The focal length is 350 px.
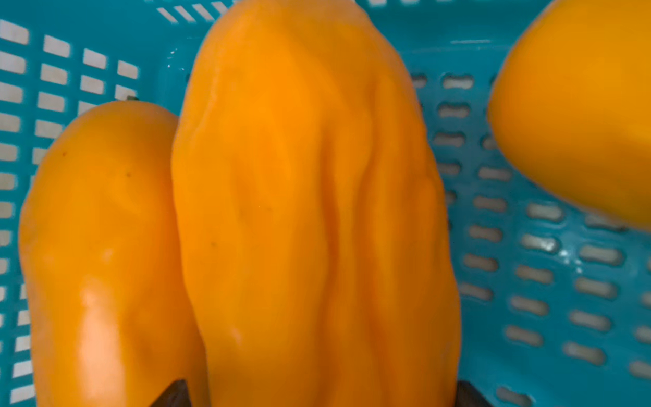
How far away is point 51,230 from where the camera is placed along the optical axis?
0.351 ft

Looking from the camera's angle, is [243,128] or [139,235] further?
[139,235]

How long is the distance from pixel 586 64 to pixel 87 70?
176 millimetres

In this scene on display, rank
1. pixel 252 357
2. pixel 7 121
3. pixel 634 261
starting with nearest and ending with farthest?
pixel 252 357, pixel 634 261, pixel 7 121

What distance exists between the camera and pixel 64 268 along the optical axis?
0.104 metres

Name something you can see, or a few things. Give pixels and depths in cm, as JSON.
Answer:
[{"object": "mango", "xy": [312, 231], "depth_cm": 6.8}]

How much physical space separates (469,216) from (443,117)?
3.1 cm

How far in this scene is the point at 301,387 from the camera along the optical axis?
0.066 metres

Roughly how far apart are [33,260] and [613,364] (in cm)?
17.2

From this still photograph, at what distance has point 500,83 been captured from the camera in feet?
0.265

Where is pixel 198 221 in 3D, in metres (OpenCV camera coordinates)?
(-0.027, 0.004, 0.074)

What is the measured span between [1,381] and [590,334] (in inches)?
8.42

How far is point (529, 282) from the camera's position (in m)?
0.102

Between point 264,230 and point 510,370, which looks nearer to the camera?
point 264,230

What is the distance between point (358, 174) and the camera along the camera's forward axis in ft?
0.235

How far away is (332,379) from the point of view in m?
0.068

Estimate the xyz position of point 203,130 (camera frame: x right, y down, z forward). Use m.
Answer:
(-0.026, -0.015, 0.075)

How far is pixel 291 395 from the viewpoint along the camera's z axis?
6.5cm
